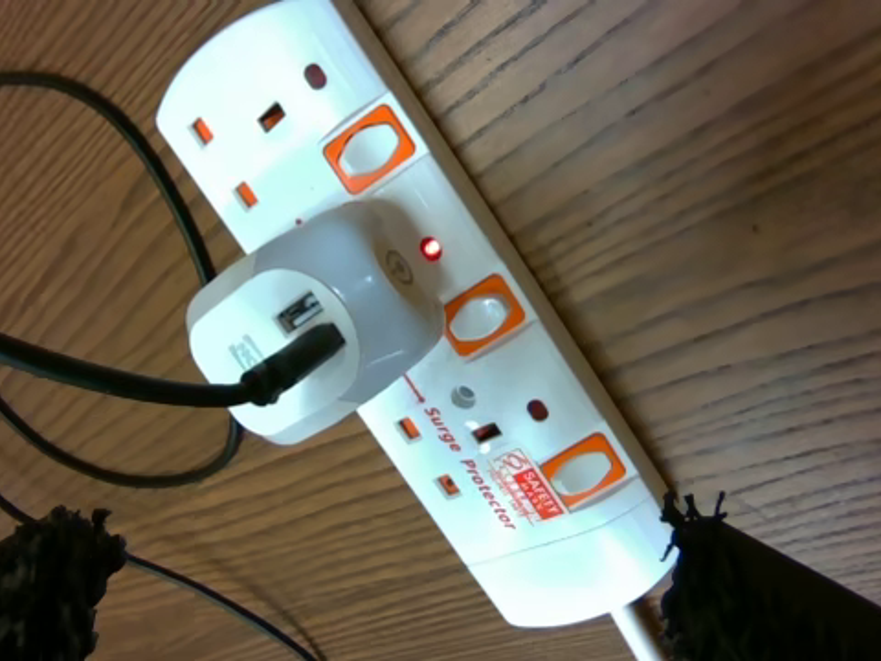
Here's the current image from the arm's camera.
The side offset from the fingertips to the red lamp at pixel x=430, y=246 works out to 9 mm to the right.
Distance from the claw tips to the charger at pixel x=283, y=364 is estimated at 48 mm.
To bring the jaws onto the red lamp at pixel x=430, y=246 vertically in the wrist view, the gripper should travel 24 mm up.
